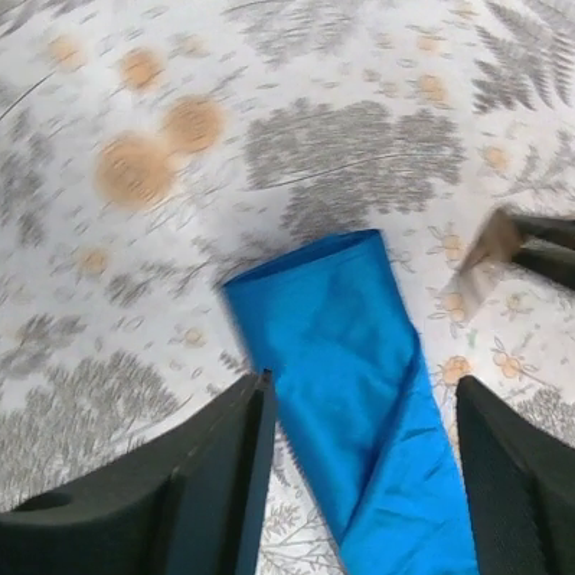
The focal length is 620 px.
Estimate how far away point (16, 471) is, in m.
0.327
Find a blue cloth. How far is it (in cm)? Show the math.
Location: (319, 310)
Edge pixels: (303, 472), (439, 421)
Size in the image = √((439 − 303)² + (472 − 421)²) = 145 px
Actual size ≈ 8.5 cm
Distance = focal length × actual size / size in the image = 620 × 8.5 / 145 = 36.3 cm
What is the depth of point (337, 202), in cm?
36.3
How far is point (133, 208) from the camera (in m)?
0.333
